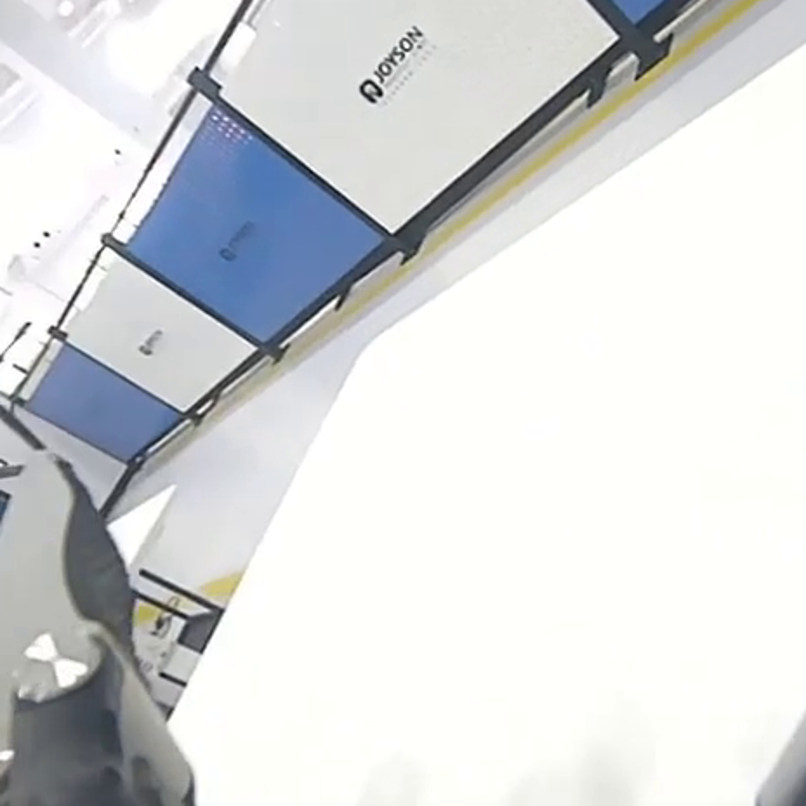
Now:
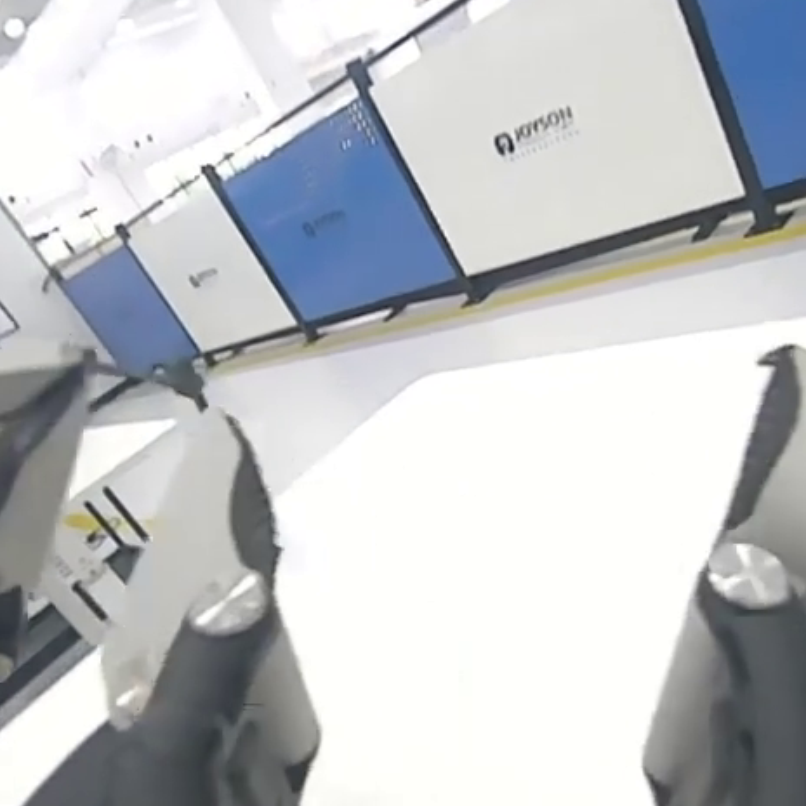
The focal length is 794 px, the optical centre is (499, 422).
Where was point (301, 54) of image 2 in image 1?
[150, 90]
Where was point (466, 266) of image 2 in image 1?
[388, 225]
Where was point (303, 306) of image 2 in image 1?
[255, 329]
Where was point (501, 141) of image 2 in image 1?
[366, 89]
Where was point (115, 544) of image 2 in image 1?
[180, 619]
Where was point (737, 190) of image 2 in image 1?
[610, 37]
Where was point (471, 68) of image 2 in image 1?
[306, 26]
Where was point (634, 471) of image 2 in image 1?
[570, 342]
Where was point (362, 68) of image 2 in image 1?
[203, 75]
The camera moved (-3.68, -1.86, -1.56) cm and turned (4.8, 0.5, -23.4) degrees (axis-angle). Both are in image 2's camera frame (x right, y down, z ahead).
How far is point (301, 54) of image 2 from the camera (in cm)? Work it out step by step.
Same point in image 1: (150, 90)
Lens distortion: too large to triangulate
Depth: about 588.3 cm
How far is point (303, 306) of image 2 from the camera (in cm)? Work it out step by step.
Same point in image 1: (255, 329)
Lens distortion: small
With the camera's turn undone = (255, 329) rotated by (-4.8, -0.5, 23.4) degrees = (294, 304)
Shift in x = 294 - 303 = -9 px, too small to triangulate
Depth: about 395.6 cm
